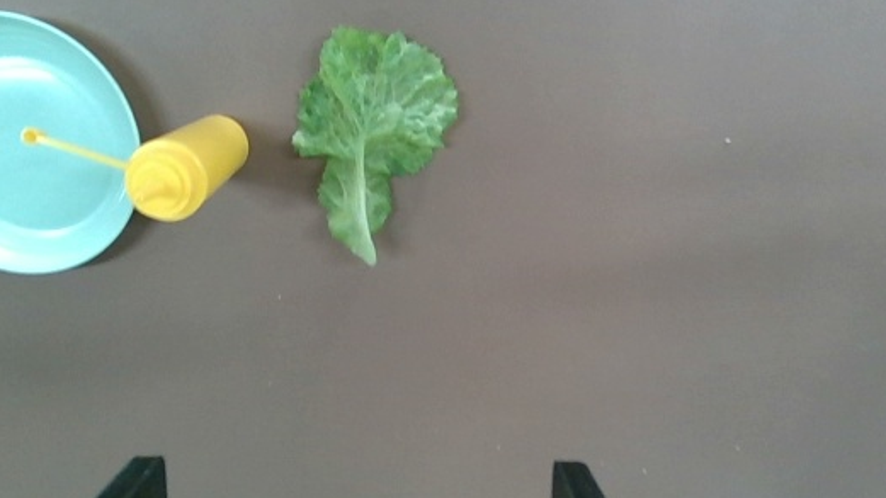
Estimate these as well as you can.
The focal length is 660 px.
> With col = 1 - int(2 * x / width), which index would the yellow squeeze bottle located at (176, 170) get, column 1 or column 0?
column 1
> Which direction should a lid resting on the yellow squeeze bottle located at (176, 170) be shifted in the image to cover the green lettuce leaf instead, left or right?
right
